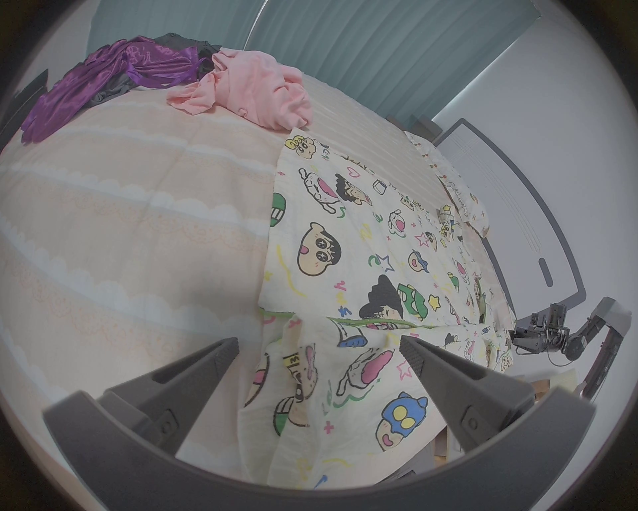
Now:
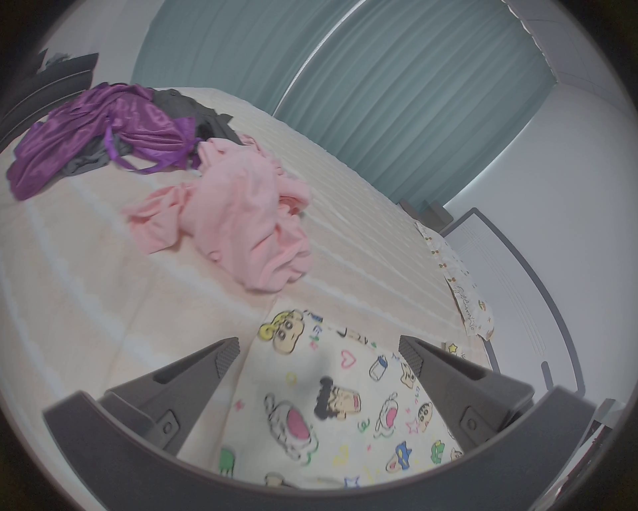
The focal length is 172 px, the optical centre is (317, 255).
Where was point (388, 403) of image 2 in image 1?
[394, 215]
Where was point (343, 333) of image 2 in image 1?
[346, 158]
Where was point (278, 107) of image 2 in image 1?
[247, 41]
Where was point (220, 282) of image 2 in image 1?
[250, 124]
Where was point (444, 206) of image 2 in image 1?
[432, 119]
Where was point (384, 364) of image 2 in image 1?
[384, 185]
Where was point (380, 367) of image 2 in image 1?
[381, 186]
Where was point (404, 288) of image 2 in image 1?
[394, 162]
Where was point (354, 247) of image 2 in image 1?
[344, 127]
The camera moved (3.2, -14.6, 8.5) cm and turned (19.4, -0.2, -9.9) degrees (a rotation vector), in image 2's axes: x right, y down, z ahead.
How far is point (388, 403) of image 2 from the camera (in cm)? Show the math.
In image 1: (394, 215)
Lens distortion: too large to triangulate
Depth by eye ≈ 16.9 cm
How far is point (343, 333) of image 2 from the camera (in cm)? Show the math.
In image 1: (346, 158)
Lens distortion: too large to triangulate
Depth by eye ≈ 19.7 cm
